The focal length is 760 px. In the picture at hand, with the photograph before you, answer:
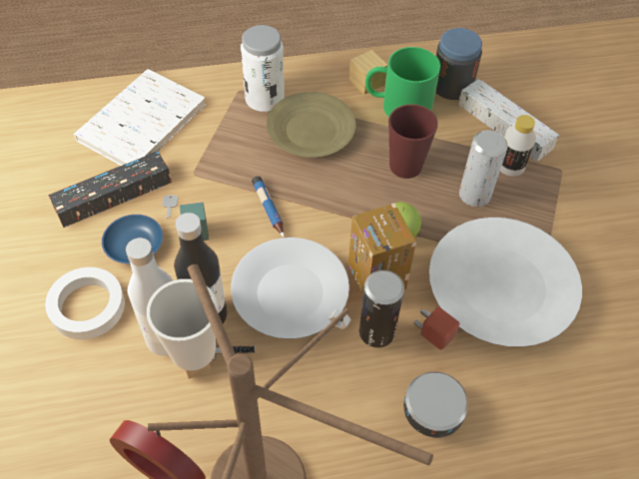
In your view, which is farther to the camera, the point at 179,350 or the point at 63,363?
the point at 63,363

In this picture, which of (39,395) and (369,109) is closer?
(39,395)

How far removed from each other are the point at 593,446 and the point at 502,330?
0.198 metres

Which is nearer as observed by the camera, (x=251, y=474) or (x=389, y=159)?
(x=251, y=474)

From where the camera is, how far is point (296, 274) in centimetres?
117.4

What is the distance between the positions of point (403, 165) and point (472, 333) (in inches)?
12.38

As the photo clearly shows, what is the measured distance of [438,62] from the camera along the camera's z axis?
130.9 cm

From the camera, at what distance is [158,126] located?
1328 mm

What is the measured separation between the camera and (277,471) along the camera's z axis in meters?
0.990

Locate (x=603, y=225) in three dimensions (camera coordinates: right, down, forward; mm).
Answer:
(463, -24, 1244)

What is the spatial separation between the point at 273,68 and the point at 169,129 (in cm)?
21.0

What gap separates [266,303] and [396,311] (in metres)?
0.215

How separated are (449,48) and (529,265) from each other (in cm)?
40.7

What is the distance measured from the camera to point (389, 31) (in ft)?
9.326

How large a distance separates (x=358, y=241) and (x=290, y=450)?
304mm

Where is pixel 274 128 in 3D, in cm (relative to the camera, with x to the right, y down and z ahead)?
(-7.9, -19.4, 133.2)

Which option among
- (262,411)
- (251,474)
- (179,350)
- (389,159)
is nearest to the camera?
(179,350)

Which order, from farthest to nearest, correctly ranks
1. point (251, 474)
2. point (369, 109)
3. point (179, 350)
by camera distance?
point (369, 109)
point (251, 474)
point (179, 350)

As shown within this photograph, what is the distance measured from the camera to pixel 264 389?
722 millimetres

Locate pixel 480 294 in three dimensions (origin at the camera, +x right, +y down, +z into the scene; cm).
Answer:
(24.5, 8.4, 115.8)

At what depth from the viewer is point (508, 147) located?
125.3cm

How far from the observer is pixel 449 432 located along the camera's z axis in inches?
40.21

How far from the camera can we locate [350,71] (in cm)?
140.8
